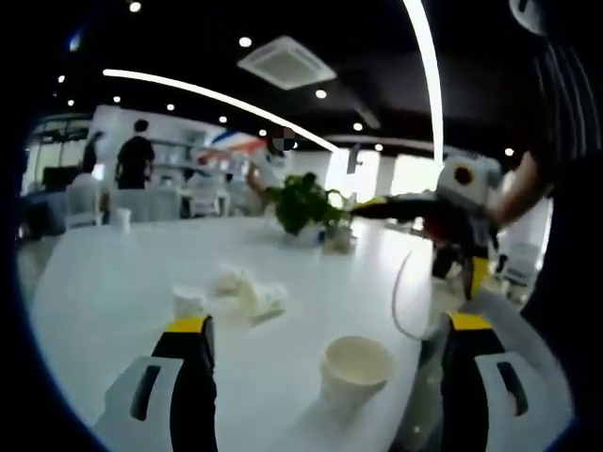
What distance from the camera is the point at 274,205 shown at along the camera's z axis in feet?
2.879

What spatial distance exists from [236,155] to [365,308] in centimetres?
550.3

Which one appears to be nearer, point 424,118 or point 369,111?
point 424,118

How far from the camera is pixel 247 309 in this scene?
368 mm

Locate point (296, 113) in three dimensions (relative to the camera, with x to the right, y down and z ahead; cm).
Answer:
(-65.6, -287.7, 423.9)

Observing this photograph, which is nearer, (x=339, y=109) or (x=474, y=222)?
(x=474, y=222)

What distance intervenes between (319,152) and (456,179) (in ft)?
20.824

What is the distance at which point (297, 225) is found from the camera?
840 millimetres

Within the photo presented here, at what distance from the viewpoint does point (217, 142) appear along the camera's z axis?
14.237ft

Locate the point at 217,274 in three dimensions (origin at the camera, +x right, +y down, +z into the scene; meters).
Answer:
(-0.283, 0.113, 0.473)

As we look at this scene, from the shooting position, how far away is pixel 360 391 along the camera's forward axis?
0.447 ft

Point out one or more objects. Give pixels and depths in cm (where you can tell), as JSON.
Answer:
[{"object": "white table", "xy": [113, 273]}, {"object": "potted plant", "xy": [303, 201], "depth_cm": 78.2}, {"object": "smaller paper cup", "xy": [189, 302], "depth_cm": 22.6}, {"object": "upright paper cup", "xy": [355, 371]}]

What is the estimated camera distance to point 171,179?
3.537m

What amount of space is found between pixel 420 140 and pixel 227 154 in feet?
16.281

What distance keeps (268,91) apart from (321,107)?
1.213 meters

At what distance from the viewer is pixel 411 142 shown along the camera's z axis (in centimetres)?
426.9

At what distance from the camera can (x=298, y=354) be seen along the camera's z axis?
10.88 inches

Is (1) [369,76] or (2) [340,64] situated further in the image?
(1) [369,76]
